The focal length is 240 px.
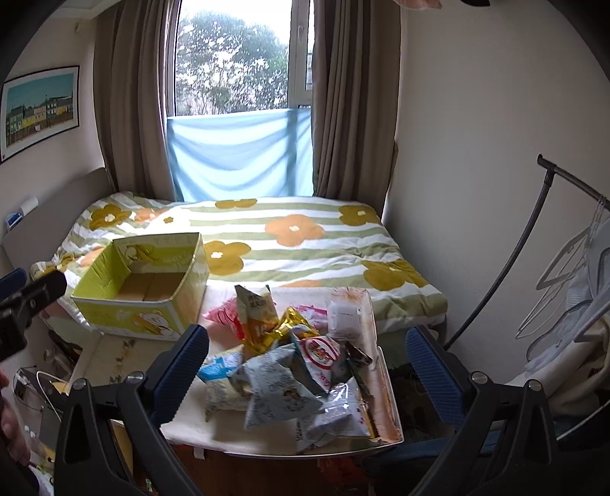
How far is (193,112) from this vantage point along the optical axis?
1.286 metres

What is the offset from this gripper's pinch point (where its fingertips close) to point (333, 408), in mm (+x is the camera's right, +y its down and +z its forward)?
(37, 168, 151)

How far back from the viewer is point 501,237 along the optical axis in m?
0.540

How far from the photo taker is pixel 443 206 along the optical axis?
2.825 feet

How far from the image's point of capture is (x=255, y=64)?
3.730ft

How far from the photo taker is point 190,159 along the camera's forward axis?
1.465 metres

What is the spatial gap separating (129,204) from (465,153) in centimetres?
191.0

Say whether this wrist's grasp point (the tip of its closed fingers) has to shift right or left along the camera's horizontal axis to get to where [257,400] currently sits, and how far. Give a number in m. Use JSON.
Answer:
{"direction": "left", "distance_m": 0.065}

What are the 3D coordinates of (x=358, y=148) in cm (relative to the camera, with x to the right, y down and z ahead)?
(34.0, -72.3, 135.8)

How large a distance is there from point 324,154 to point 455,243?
95.4 centimetres

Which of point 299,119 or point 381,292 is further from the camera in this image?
point 299,119

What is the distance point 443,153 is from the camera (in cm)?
80.5

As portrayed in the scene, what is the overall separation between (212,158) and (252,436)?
1683 mm

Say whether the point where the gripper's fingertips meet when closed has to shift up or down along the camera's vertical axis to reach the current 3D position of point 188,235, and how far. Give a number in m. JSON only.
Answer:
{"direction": "up", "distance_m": 0.101}

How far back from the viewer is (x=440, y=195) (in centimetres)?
87.6

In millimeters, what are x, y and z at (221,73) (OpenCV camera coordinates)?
(-579, -1286, 1146)

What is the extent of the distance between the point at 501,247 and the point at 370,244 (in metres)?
0.604

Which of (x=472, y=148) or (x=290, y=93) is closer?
(x=472, y=148)

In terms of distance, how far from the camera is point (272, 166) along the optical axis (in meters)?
1.568

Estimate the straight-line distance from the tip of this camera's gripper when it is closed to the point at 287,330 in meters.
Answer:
0.267

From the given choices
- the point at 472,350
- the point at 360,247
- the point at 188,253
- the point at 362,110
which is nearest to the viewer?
the point at 188,253

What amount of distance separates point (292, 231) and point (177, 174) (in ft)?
3.681

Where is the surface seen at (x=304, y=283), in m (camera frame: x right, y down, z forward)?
(-0.005, 0.075, 0.791)

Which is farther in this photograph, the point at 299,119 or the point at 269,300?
the point at 299,119

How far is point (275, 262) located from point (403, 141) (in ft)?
3.311

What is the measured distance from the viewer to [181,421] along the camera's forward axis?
289 millimetres

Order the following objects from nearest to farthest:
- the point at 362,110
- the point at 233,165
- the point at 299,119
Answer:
the point at 362,110 < the point at 299,119 < the point at 233,165
